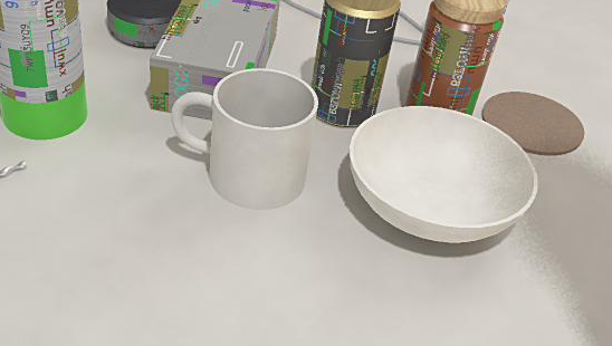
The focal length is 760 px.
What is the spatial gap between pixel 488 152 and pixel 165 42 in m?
0.304

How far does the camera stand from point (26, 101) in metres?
0.626

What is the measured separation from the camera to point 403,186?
0.661 meters

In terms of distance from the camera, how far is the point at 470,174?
2.211ft

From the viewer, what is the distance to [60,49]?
0.609m

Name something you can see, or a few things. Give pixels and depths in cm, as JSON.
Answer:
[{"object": "jar", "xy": [457, 45], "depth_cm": 66.2}, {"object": "coaster", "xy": [535, 123], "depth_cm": 75.7}, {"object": "box", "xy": [212, 40], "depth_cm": 70.3}, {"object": "mug", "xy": [251, 151], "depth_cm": 58.2}]

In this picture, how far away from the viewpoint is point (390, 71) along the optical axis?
805 millimetres

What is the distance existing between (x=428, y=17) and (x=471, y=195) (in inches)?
6.32

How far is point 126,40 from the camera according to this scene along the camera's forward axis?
0.777 m

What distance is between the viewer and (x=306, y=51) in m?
0.816

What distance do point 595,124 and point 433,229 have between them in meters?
0.294

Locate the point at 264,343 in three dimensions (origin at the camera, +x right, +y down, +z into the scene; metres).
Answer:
(-0.029, 0.118, 0.522)

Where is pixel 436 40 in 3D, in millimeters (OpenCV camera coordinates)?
(112, -115, 671)

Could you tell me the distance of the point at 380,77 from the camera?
27.44 inches
